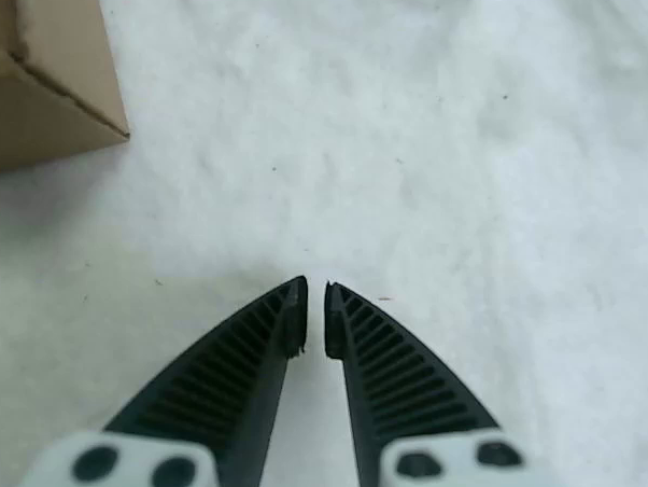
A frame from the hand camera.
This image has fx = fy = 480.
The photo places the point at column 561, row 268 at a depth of 15.3 cm.
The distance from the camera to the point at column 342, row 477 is 14.7 cm.
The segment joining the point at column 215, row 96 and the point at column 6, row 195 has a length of 7.1 cm.
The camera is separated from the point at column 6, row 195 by 15.3 cm.
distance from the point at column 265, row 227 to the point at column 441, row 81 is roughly 7.4 cm
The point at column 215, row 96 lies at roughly 15.6 cm from the camera.
